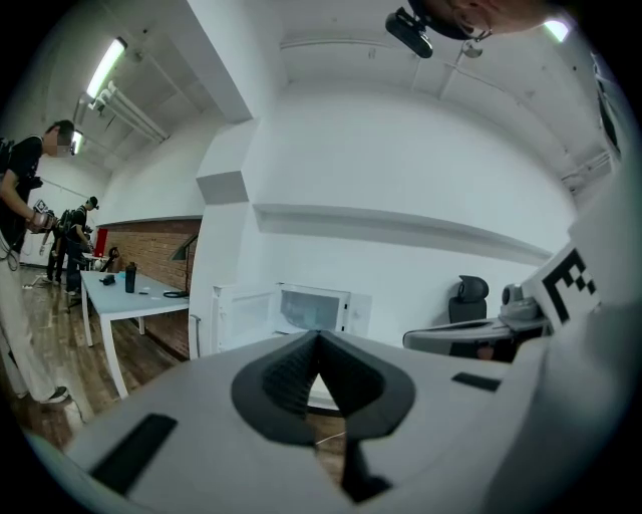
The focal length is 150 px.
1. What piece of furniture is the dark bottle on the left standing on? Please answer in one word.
Table
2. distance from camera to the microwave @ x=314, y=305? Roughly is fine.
around 71 centimeters
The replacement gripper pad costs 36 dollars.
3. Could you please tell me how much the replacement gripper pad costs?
36 dollars
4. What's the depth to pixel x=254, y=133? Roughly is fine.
around 80 centimeters
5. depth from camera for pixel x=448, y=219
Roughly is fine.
around 76 centimeters
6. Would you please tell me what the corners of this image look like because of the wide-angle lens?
Dark, with black vignetting
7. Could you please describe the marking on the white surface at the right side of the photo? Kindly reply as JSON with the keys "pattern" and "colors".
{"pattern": "blocky squares, like a fiducial marker", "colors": ["black", "white"]}
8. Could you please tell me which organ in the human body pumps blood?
The heart
